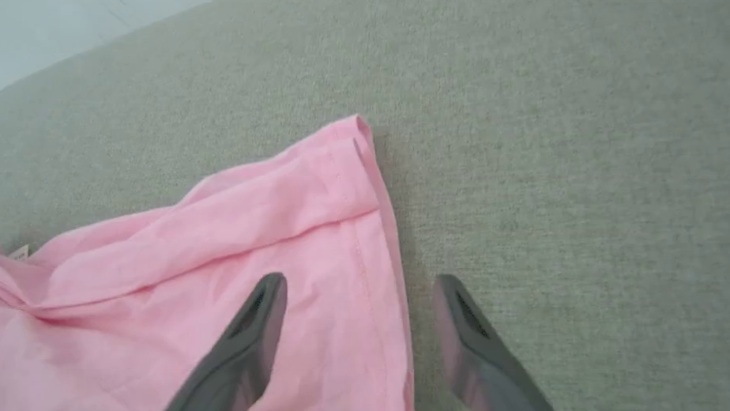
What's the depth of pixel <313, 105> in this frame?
Around 23.5 centimeters.
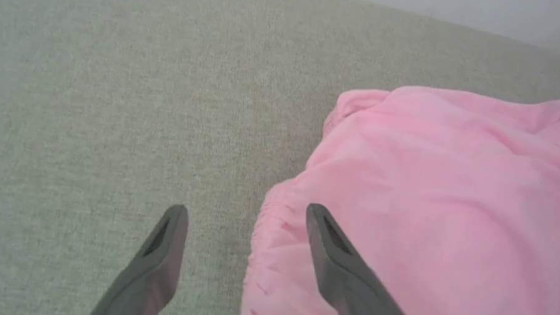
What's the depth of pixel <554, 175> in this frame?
Around 19.8 centimeters.
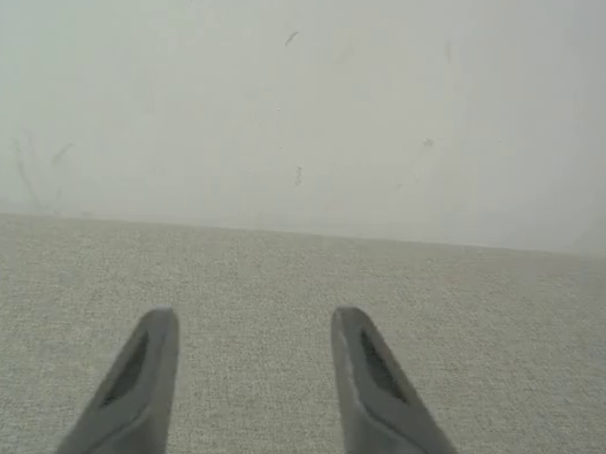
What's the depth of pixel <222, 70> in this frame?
Around 53.1 centimeters.
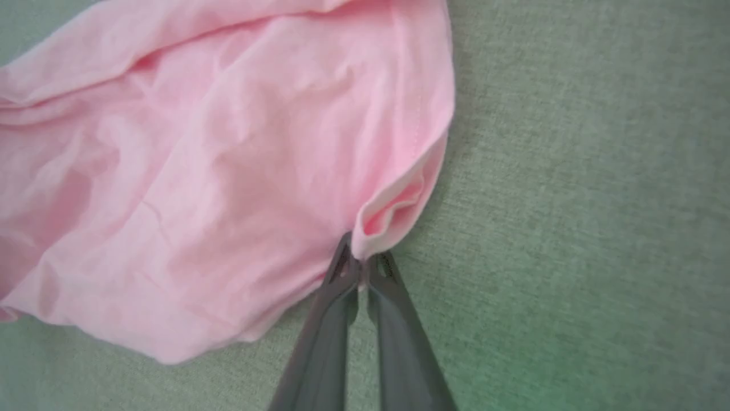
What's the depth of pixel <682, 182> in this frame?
Around 7.5 centimeters.
